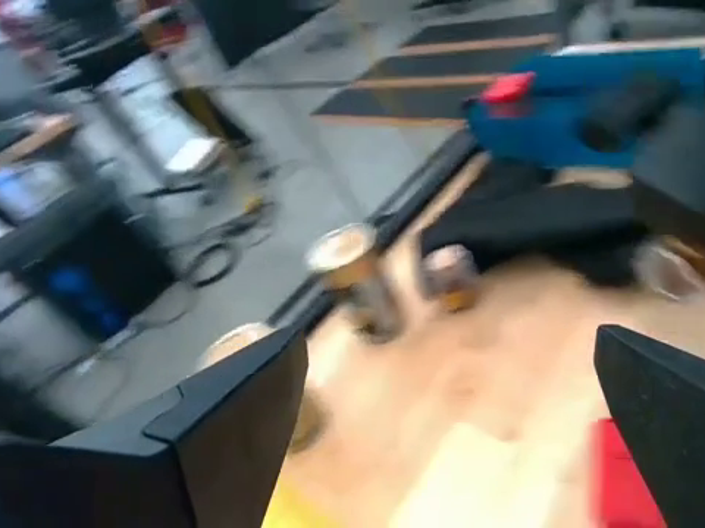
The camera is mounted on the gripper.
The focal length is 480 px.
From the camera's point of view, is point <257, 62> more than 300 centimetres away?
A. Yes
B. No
A
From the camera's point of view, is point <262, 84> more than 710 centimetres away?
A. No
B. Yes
A
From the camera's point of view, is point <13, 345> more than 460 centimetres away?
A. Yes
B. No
B
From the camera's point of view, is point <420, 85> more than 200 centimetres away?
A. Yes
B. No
A
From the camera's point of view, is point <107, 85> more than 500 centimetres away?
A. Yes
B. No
B
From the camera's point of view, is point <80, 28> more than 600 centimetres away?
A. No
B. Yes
A
